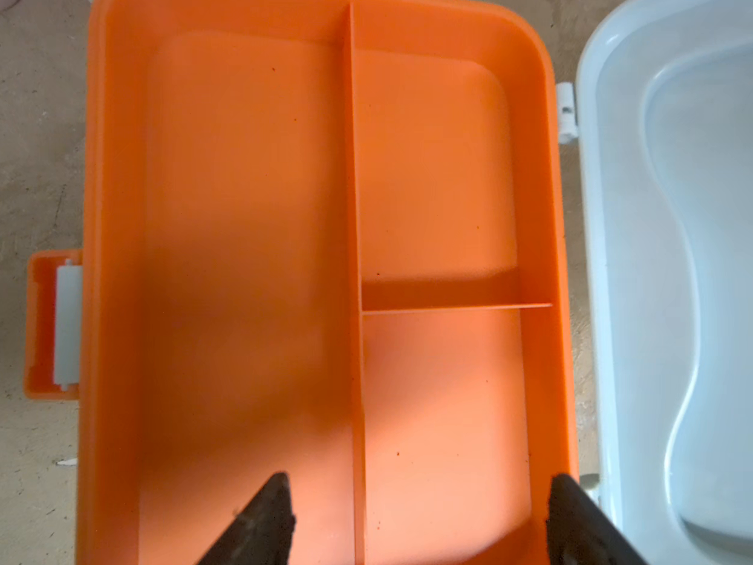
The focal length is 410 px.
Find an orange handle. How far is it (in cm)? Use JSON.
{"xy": [43, 388], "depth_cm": 12.7}
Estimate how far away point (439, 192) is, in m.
0.160
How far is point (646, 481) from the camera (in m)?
0.153
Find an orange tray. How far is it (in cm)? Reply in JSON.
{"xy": [325, 302], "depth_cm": 14.7}
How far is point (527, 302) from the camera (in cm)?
16.6
